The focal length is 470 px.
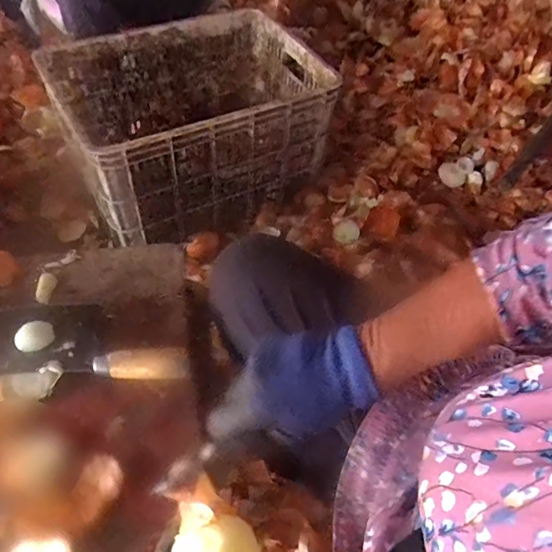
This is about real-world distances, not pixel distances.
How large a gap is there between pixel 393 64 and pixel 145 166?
445 millimetres

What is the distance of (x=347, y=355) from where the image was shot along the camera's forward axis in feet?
1.18

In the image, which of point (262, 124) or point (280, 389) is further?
point (262, 124)

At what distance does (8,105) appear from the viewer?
0.95 metres

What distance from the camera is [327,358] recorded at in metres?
0.36

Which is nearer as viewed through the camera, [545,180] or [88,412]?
[88,412]

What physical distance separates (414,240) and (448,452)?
24.79 inches

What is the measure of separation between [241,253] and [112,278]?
160mm

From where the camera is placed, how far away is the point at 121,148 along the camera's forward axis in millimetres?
692

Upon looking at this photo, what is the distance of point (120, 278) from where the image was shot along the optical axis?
21.35 inches

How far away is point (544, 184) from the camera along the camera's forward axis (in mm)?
845

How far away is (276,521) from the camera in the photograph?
57.0 centimetres

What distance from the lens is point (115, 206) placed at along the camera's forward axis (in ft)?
2.60

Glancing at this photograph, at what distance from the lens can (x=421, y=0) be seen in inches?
30.40

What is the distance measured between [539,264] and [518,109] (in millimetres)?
580

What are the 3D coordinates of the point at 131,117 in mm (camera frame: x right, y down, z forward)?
(-279, -304, 920)

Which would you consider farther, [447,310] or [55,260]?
[55,260]

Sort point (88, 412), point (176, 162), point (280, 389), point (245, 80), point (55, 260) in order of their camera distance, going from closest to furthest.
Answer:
1. point (280, 389)
2. point (88, 412)
3. point (55, 260)
4. point (176, 162)
5. point (245, 80)

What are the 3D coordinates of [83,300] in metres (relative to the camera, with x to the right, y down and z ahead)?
(-0.216, 0.028, 0.528)

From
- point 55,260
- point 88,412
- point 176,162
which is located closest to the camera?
point 88,412

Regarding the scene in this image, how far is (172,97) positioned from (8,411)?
692 mm

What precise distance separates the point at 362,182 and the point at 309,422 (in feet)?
2.20

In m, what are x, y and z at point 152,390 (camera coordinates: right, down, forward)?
(-0.126, 0.117, 0.475)
